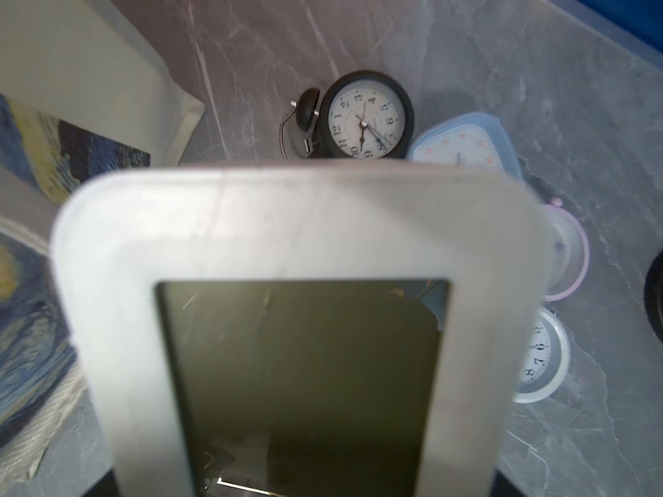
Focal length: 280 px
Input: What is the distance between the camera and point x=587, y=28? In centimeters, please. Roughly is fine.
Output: 33 cm.
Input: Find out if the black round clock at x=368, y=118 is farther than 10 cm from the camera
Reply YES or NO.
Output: YES.
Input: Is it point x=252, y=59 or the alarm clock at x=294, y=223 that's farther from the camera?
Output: Point x=252, y=59.
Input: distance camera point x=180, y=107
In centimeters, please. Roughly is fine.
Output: 25 cm.
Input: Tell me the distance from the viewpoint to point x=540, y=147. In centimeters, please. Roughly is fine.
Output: 32 cm.
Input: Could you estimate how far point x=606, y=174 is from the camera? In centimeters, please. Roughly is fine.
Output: 33 cm.
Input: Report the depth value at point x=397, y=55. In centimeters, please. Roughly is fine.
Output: 30 cm.
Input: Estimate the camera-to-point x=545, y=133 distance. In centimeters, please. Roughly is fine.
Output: 32 cm.
